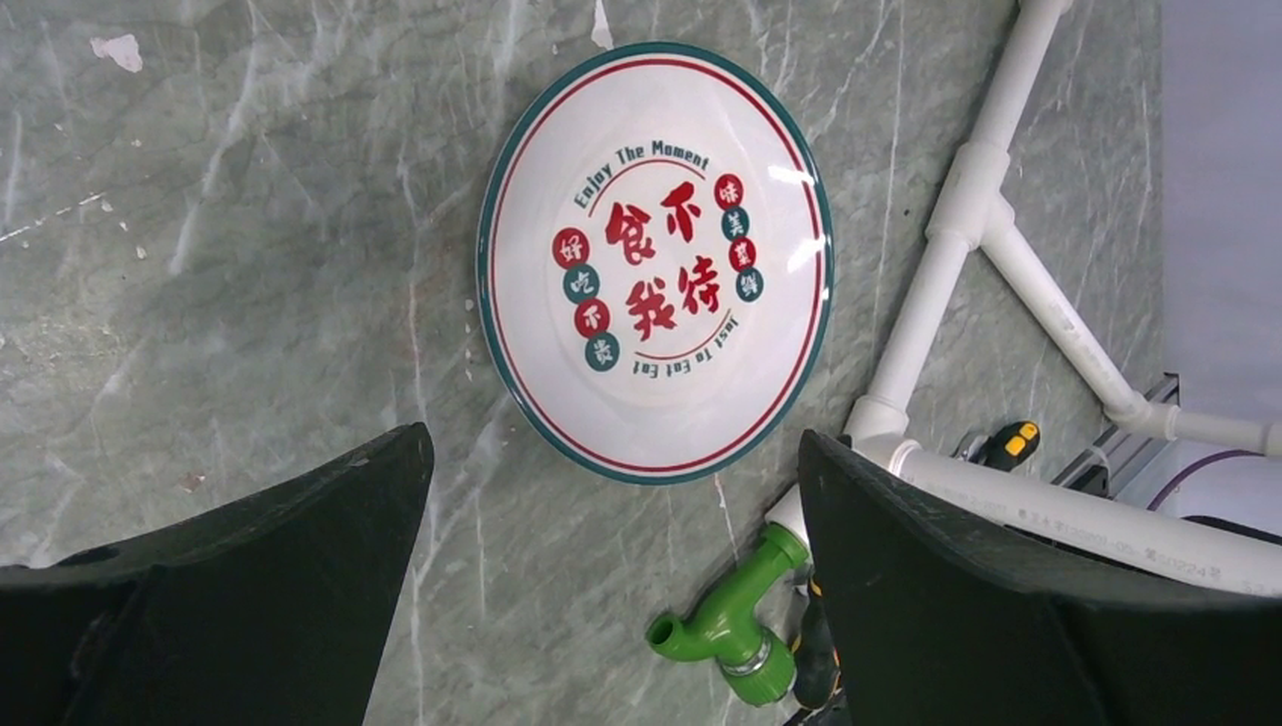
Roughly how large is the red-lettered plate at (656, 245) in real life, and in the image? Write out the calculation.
Actual size ≈ 19.6 cm
Edge pixels: (655, 43), (655, 483)
Size in pixels = 483 - 43 = 440 px
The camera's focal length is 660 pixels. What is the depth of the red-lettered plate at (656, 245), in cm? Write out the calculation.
Depth = focal length * actual size / size in pixels = 660 * 19.6 / 440 = 29.4 cm
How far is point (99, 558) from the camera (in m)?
0.081
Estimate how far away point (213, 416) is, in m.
0.227
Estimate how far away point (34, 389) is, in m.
0.201
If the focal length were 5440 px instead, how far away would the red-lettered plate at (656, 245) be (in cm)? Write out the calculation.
Depth = focal length * actual size / size in pixels = 5440 * 19.6 / 440 = 242.3 cm
